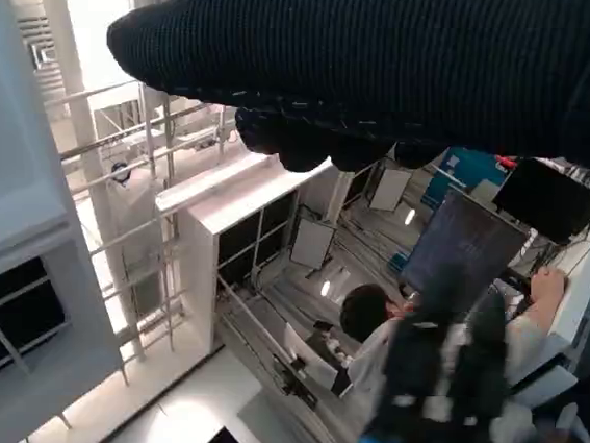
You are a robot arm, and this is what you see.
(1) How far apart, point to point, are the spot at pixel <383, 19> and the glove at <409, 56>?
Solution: about 0.7 cm
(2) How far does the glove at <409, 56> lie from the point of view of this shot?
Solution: about 5.9 cm
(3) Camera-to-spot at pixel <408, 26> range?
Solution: about 5.8 cm
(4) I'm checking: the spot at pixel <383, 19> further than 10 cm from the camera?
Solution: no
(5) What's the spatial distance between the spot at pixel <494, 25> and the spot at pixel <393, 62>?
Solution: about 1.4 cm
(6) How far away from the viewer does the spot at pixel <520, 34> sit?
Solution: about 5.2 cm
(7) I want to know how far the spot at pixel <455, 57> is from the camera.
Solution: about 5.6 cm
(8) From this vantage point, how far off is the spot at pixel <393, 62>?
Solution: about 6.0 cm
